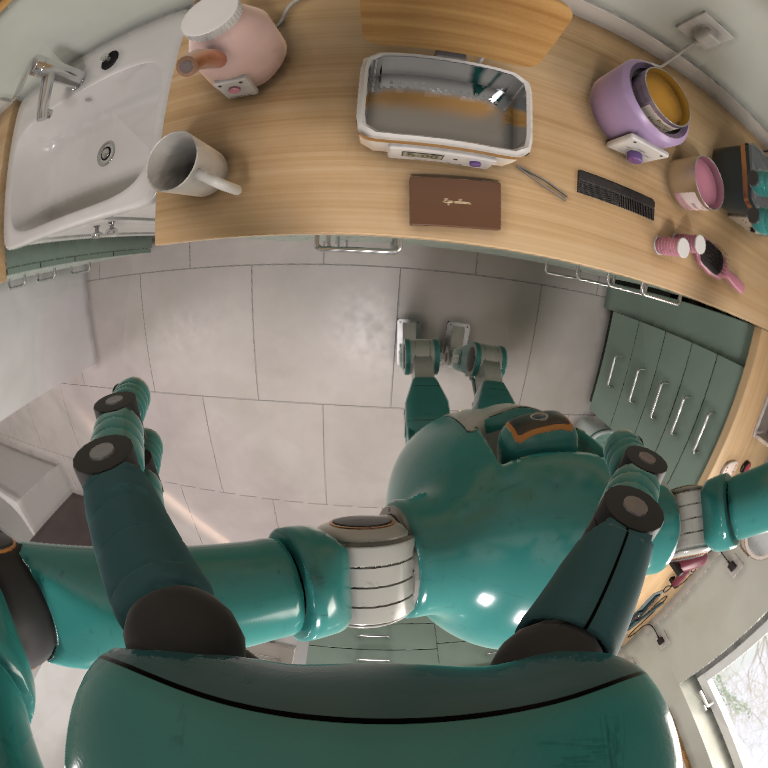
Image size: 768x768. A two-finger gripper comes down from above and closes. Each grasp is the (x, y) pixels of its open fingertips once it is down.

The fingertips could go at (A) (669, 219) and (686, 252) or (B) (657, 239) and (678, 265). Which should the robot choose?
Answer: B

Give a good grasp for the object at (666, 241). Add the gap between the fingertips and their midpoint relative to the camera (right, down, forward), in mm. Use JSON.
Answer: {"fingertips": [[670, 231], [671, 261]], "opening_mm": 54, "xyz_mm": [488, -234, 381]}

